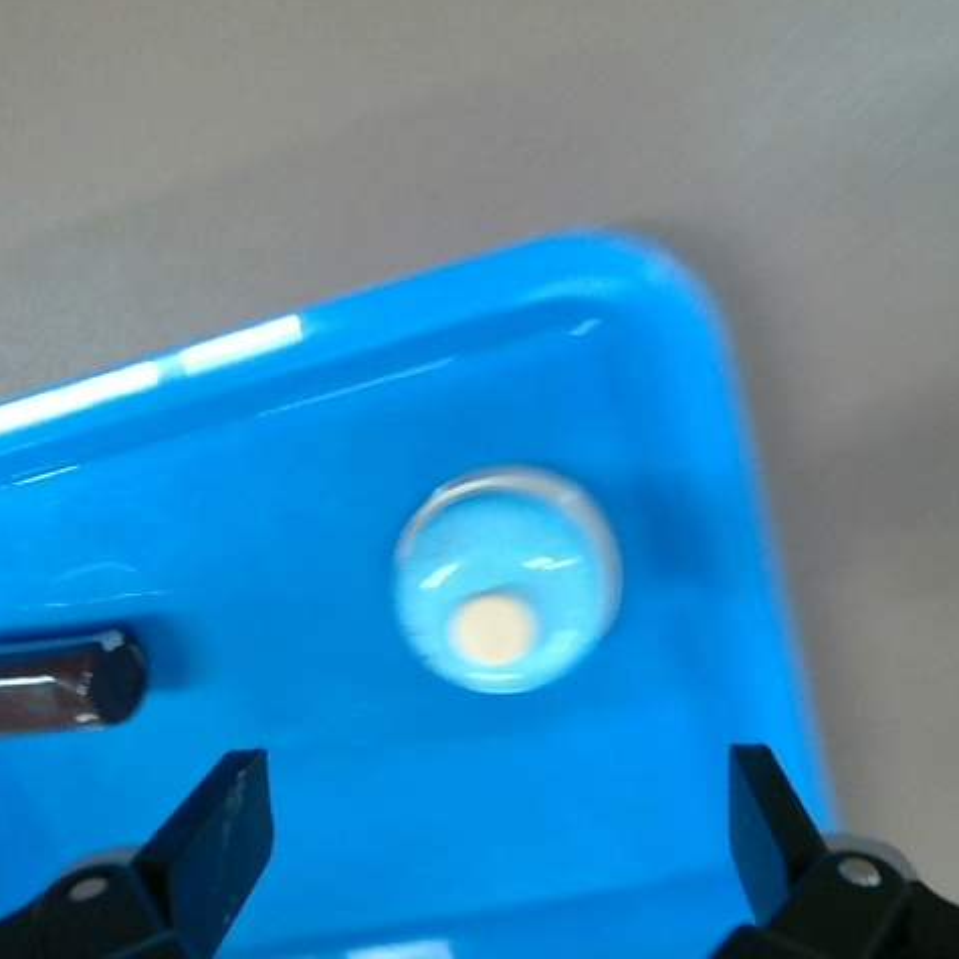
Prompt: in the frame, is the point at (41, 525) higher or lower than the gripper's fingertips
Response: higher

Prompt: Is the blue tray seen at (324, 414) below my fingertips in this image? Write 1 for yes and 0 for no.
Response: 0

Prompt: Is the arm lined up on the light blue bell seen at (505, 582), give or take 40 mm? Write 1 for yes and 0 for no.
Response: 1

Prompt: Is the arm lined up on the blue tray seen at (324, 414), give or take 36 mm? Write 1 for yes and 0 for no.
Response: 0

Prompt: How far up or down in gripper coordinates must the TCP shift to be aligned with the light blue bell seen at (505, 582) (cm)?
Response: up: 2.8 cm

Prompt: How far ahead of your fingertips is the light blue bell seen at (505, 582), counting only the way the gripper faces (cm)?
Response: roughly 4.4 cm

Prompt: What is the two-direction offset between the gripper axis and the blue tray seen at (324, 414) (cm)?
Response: left: 5.6 cm; up: 7.0 cm

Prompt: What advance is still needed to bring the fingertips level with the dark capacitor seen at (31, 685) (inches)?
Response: roughly 3.0 in

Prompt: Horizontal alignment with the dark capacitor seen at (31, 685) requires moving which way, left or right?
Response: left

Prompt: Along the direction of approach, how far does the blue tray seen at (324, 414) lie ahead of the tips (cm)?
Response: roughly 8.0 cm

